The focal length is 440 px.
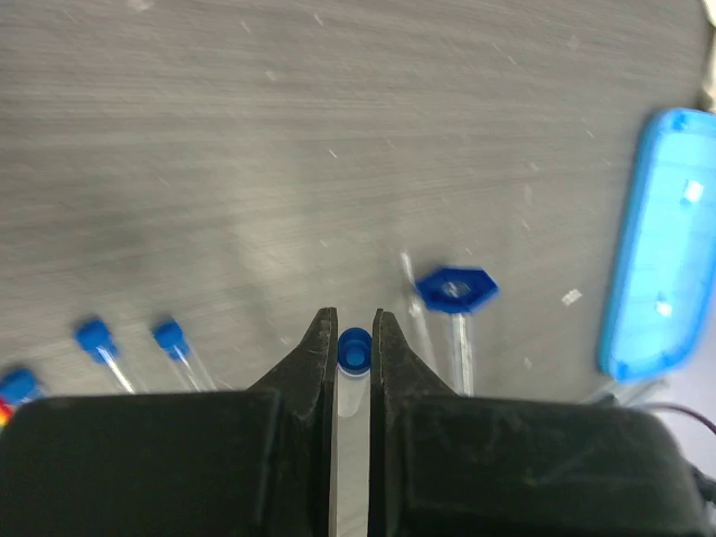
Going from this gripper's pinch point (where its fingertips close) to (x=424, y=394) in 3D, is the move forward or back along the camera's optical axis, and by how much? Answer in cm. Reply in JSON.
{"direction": "back", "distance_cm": 7.1}

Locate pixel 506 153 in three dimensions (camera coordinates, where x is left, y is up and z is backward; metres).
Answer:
(-0.120, 0.094, -0.353)

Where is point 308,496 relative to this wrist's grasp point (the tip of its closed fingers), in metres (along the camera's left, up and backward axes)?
(0.005, -0.015, 0.088)

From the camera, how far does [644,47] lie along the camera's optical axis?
0.45 m

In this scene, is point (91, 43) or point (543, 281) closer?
point (91, 43)

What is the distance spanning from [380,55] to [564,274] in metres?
0.30

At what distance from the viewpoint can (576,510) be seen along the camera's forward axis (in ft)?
0.10

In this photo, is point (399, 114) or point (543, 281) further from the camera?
point (543, 281)

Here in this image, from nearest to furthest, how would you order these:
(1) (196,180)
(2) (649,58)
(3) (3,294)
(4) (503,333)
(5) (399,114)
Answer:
(3) (3,294) < (1) (196,180) < (5) (399,114) < (4) (503,333) < (2) (649,58)

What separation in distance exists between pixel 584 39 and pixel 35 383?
46.9 centimetres

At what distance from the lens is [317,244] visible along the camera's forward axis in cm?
26.3

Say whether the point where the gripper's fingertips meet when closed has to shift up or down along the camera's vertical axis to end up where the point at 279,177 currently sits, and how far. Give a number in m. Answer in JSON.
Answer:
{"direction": "up", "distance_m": 0.068}

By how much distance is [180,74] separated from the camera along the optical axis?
0.655 ft

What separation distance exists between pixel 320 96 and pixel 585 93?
0.956 feet

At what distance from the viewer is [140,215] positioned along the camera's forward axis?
0.20 metres

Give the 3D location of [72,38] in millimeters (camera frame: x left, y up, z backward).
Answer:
(115, 93, -174)

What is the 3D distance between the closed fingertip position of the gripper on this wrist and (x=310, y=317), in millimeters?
125

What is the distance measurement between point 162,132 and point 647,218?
1.745ft

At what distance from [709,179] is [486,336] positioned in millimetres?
425

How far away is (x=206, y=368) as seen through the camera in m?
0.24

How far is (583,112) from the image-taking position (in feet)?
1.34

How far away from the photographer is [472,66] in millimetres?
310

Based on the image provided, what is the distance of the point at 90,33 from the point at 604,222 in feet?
1.60

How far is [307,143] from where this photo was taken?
245mm

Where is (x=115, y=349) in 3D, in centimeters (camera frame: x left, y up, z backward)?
(11.4, -3.7, -20.4)

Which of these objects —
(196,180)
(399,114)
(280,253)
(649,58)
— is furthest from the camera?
(649,58)

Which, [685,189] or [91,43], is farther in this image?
[685,189]
